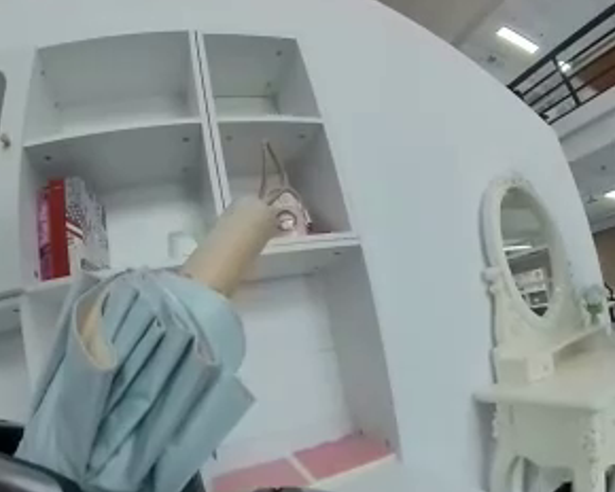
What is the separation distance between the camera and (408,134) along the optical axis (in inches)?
48.45

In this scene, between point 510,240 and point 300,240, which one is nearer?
point 300,240

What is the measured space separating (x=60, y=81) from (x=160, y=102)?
0.287 meters

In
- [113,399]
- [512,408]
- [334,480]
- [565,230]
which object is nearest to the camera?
[113,399]

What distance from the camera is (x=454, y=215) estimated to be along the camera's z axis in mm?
1189

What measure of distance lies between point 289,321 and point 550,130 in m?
2.083

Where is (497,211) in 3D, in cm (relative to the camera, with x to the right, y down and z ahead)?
(75.1, -16.4, 121.4)

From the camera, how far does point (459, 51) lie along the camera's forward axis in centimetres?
163.6

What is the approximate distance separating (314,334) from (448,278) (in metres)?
0.545

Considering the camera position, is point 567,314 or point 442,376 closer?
point 442,376

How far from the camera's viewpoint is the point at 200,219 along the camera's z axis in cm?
83.3

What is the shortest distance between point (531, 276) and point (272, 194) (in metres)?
1.212

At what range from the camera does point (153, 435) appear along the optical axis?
0.076m

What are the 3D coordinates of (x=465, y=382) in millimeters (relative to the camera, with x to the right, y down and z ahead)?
(556, 446, 978)

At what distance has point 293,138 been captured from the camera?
815mm

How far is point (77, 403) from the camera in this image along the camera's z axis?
7.7cm

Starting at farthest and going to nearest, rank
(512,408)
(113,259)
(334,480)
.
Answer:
(512,408), (113,259), (334,480)

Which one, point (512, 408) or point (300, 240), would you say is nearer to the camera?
point (300, 240)

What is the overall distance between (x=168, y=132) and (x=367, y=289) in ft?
1.821

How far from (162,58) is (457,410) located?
1.391m

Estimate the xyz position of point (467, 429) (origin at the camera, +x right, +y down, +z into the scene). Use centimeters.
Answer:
(57.1, 60.3, 92.6)

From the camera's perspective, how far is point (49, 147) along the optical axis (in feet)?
1.869

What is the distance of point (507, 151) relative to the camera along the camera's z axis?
1486 millimetres
